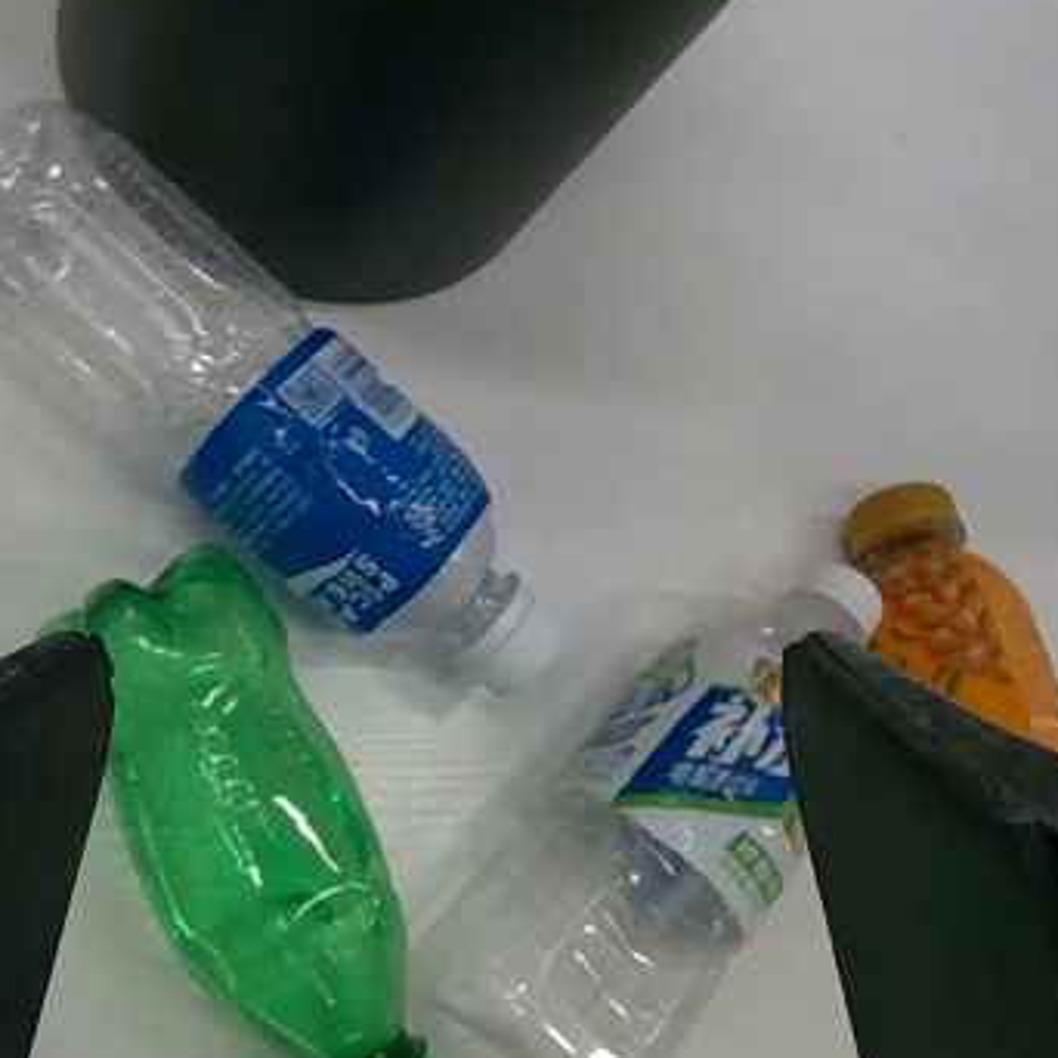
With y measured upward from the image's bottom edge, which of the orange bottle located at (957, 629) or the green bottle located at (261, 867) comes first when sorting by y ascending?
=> the green bottle
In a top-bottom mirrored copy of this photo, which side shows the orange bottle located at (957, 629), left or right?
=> right
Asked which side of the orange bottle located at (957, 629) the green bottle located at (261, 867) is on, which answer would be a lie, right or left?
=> right
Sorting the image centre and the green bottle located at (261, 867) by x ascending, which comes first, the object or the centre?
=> the object
